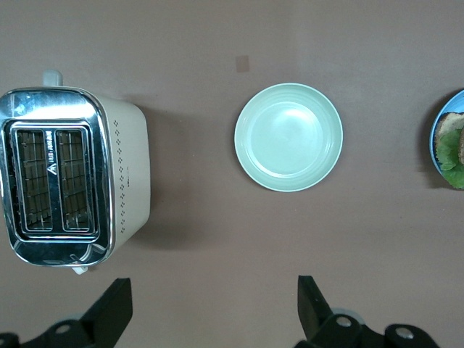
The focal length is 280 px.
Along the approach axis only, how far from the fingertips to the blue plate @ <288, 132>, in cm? approx. 37.8 cm
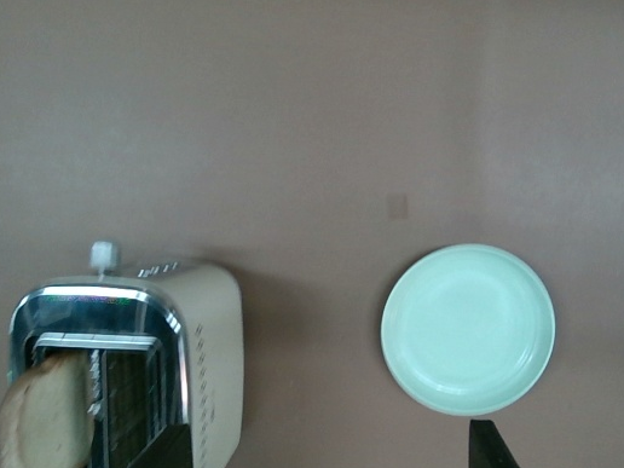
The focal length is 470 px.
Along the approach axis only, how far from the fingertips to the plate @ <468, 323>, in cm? approx. 38.7 cm
